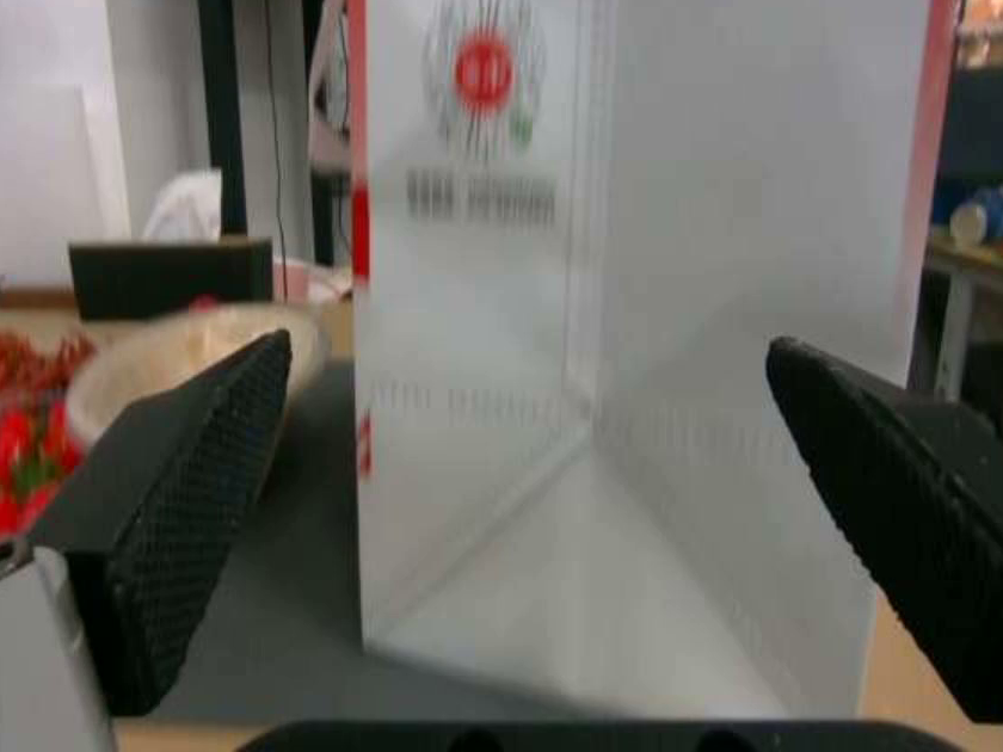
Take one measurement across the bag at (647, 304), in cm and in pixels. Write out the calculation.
Real span ≈ 19.1 cm
Edges: (356, 304), (915, 304)
Span in pixels = 915 - 356 = 559 px
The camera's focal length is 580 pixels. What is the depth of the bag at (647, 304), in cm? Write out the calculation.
Distance from the camera = focal length × real span / span in pixels = 580 × 19.1 / 559 = 19.8 cm
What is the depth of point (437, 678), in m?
0.249
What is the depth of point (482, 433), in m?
0.230
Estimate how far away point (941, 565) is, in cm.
7.7
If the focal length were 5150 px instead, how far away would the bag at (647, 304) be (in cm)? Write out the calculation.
Distance from the camera = focal length × real span / span in pixels = 5150 × 19.1 / 559 = 176.0 cm
